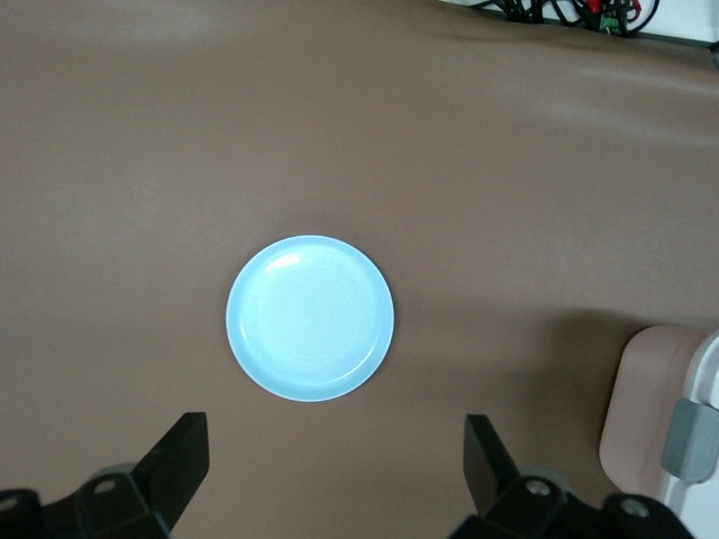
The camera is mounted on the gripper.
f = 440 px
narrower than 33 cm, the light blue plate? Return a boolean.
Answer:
True
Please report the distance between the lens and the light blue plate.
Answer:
49.9 cm.
